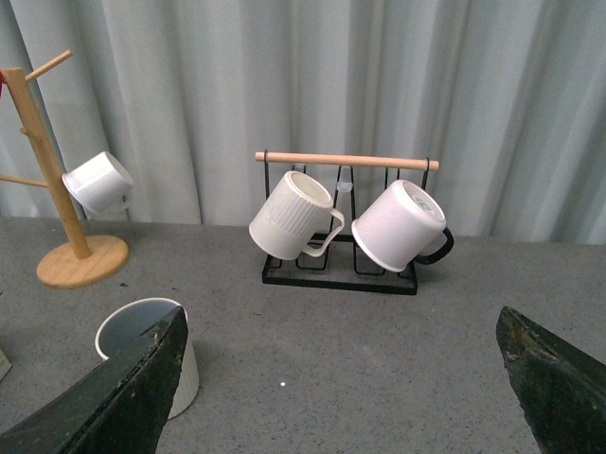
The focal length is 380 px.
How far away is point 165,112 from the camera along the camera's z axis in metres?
0.594

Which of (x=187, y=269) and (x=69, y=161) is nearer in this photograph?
(x=187, y=269)

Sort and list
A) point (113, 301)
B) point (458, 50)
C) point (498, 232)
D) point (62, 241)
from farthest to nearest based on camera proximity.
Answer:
point (498, 232) > point (62, 241) > point (458, 50) > point (113, 301)

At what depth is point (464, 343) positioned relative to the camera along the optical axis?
459 mm

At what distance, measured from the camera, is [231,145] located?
2.068 ft

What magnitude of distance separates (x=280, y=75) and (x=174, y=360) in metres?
0.557

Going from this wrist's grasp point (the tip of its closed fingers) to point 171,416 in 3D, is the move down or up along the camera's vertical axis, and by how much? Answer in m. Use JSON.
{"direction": "down", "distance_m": 0.161}

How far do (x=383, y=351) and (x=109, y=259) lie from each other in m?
0.442

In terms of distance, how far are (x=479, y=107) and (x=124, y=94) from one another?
551mm

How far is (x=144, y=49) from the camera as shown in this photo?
0.541m

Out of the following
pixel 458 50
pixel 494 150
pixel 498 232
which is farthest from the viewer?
pixel 498 232

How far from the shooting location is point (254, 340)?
0.464m

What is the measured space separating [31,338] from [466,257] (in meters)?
0.636

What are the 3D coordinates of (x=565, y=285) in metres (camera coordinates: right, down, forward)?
(0.392, 0.080, 0.558)

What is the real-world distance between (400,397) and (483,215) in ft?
1.331

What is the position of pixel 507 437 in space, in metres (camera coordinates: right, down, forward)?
(0.196, 0.198, 0.358)

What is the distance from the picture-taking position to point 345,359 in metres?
0.439

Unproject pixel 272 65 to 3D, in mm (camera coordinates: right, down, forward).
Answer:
(-47, -249, 563)

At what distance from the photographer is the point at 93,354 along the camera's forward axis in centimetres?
44.7

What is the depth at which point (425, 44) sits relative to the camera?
535 mm

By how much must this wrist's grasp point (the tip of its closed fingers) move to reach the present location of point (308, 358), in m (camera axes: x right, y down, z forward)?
(-0.002, 0.127, 0.340)

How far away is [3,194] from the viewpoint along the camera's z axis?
0.728 meters

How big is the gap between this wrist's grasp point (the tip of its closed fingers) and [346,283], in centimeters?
45.0

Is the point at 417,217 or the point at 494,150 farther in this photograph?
the point at 494,150

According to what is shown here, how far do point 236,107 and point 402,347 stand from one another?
0.429 meters

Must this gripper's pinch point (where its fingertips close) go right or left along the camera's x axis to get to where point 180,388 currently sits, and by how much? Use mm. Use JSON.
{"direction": "left", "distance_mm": 127}

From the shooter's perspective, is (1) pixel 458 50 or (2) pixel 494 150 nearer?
(1) pixel 458 50
